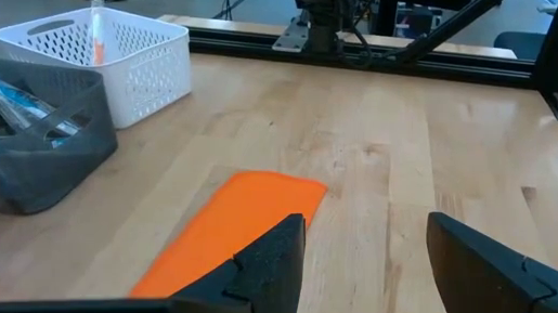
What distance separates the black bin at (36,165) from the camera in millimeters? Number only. 296
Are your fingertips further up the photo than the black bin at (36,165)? no
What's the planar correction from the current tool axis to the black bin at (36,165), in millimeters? 262 to the left, then 47 down
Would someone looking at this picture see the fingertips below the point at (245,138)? yes
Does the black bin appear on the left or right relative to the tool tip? left
